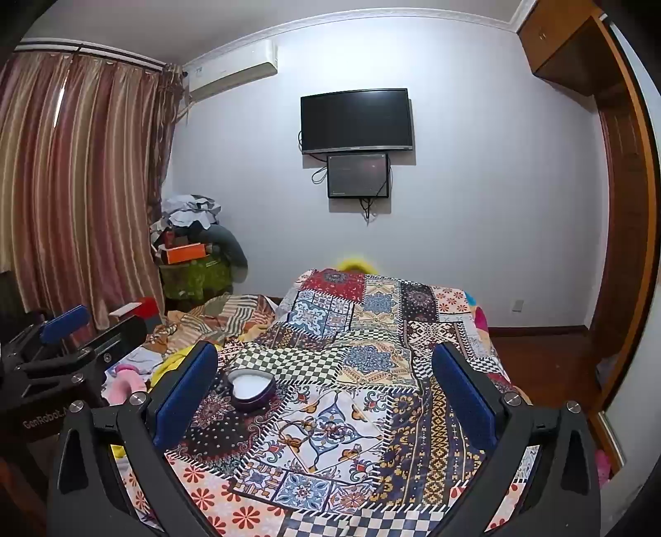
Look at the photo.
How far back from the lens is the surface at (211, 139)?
1.80m.
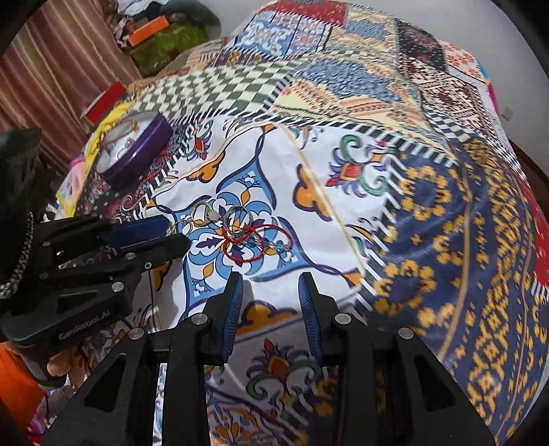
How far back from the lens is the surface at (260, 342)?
0.11m.
